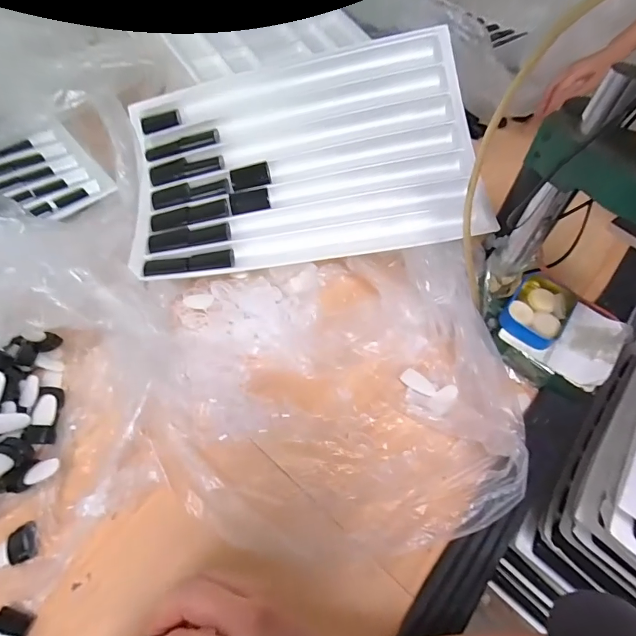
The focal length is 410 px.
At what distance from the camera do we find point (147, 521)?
16.29 inches

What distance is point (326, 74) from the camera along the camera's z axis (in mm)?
679

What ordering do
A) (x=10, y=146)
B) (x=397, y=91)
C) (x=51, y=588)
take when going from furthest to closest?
(x=10, y=146)
(x=397, y=91)
(x=51, y=588)

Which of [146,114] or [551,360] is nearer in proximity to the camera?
[551,360]

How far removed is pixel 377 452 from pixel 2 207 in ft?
1.85

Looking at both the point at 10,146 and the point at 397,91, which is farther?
the point at 10,146

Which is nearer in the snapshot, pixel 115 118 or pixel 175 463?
pixel 175 463

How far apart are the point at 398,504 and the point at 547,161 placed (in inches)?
14.65

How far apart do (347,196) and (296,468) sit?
38.8cm

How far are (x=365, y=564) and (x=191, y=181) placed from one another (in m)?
0.57

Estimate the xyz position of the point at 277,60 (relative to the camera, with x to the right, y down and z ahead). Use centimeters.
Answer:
(-7.1, -44.7, 71.9)

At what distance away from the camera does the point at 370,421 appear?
1.559ft

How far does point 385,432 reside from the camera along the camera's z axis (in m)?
0.48

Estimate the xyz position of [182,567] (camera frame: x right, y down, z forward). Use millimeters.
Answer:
(-134, 247, 411)

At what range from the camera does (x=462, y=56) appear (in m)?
0.76

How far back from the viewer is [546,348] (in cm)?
50.3

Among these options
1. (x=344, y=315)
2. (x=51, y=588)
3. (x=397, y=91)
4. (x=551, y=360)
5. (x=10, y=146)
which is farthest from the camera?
(x=10, y=146)

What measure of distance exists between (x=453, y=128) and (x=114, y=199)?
53.0 centimetres

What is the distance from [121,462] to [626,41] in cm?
97.4

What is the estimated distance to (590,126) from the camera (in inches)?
14.86

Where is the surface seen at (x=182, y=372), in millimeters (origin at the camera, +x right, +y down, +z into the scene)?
(-157, 64, 482)

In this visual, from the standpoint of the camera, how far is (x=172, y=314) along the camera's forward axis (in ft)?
1.77

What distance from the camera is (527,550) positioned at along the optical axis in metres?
0.48
